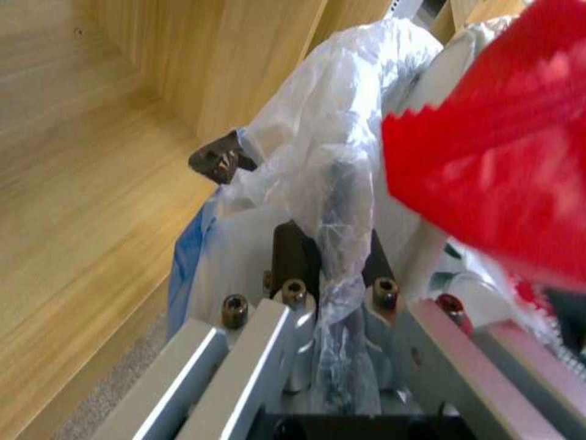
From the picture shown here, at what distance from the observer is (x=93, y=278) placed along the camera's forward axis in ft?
1.067

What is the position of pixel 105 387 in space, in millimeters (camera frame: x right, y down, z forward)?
(-229, 152, 363)

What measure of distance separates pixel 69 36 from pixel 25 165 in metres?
0.208

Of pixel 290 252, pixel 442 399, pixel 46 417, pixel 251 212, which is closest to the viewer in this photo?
pixel 442 399

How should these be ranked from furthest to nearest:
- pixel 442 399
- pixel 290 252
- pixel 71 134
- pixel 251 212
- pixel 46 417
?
1. pixel 71 134
2. pixel 46 417
3. pixel 251 212
4. pixel 290 252
5. pixel 442 399

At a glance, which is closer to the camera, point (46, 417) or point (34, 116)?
point (46, 417)

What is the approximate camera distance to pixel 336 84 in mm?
131

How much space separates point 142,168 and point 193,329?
0.388 metres

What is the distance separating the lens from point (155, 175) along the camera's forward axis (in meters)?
0.421

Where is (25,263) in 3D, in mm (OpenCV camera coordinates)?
(-275, 31, 303)

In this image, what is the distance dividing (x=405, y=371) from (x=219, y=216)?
0.102 metres

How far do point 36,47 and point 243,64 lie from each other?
30.9 centimetres

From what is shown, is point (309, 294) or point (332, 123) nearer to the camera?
point (309, 294)

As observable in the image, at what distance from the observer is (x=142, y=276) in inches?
13.78

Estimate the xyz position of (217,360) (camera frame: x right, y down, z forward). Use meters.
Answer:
(-0.021, 0.029, 0.084)

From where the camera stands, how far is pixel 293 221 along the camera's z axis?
13.0 centimetres

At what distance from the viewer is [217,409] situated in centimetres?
6.4

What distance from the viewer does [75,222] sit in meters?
0.344

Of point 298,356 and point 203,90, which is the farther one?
point 203,90

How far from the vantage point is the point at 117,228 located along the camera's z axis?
0.363m

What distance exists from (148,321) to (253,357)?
0.376 meters

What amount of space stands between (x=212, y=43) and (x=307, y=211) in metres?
0.349

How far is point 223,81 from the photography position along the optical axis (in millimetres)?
421
